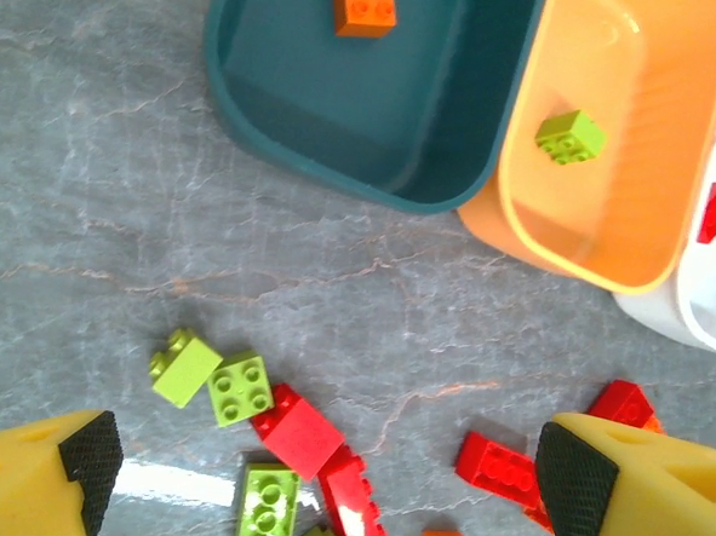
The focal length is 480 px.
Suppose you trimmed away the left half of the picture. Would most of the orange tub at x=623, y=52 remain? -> yes
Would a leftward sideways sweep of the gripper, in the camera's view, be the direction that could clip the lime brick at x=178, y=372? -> yes
